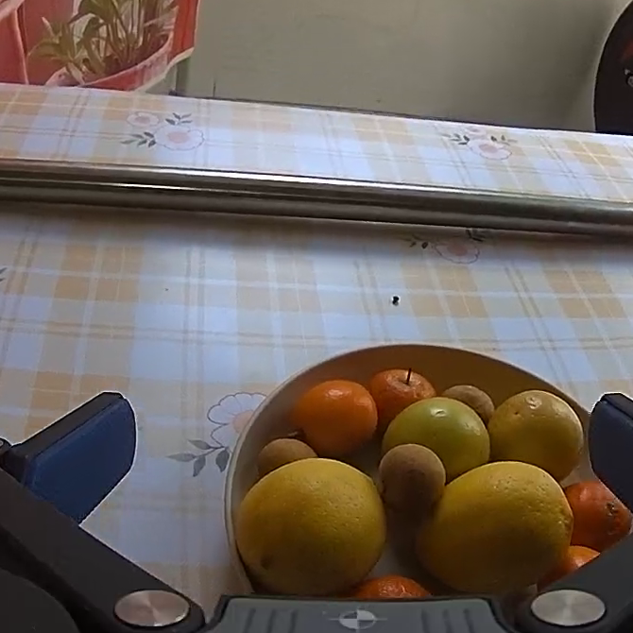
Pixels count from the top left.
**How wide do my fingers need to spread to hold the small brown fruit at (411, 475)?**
roughly 27 mm

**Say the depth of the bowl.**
roughly 362 mm

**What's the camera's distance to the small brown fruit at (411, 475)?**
roughly 265 mm

